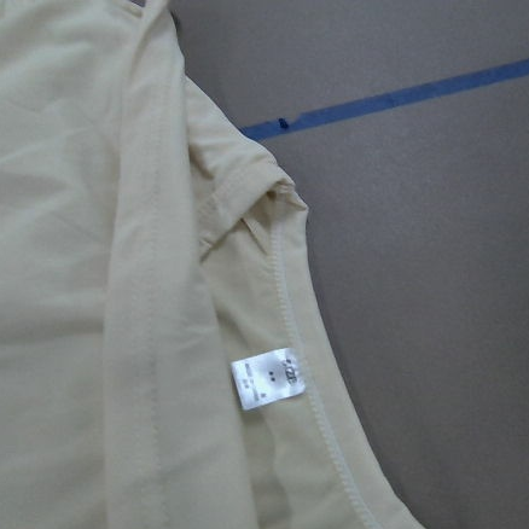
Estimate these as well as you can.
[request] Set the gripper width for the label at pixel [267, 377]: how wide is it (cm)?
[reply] 2.5 cm wide.
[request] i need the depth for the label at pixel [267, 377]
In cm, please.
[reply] 22.2 cm from the camera.
